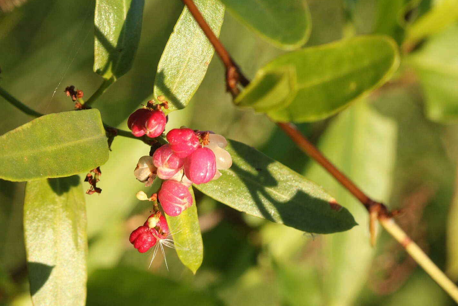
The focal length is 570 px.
Please report the distance between the lens and the cluster of pink buds at x=173, y=169. I need it in cm. Return JSON. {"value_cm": 8.7}
Hey, how wide's the cluster of pink buds at x=173, y=169? I need it in cm. Return JSON. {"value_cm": 1.2}
I want to know how far the pink berry-like fruit at x=200, y=166 is from the camera. I need it in cm. Return JSON. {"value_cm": 8.5}
